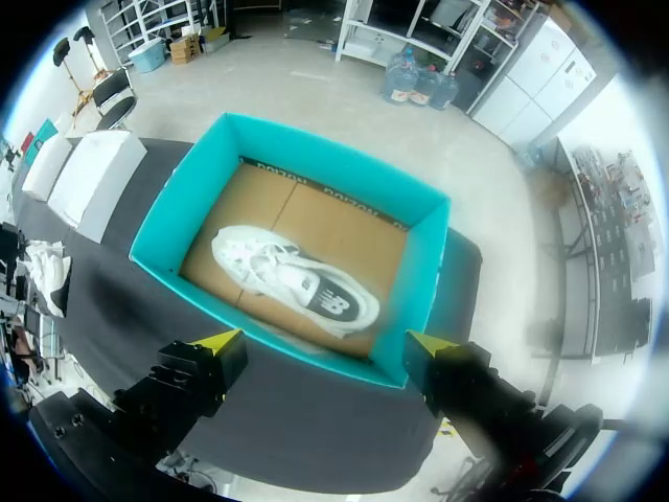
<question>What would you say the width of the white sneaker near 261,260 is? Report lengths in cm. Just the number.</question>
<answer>7.6</answer>
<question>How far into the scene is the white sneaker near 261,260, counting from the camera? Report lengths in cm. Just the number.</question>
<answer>30.9</answer>
